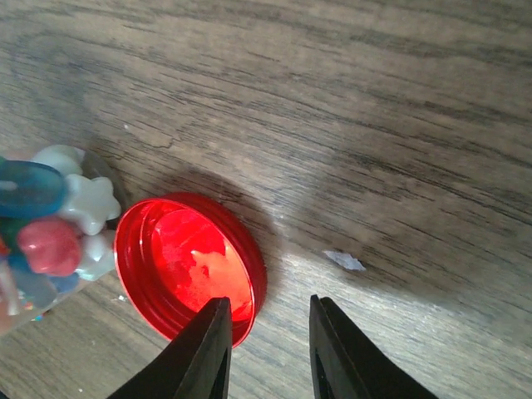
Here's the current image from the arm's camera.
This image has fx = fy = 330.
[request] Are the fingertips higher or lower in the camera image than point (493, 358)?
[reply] higher
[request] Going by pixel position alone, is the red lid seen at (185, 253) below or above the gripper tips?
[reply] above
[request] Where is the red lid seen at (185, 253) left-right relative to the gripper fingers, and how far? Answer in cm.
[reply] left: 3.3cm
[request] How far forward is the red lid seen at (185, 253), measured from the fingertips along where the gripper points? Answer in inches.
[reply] 1.4in
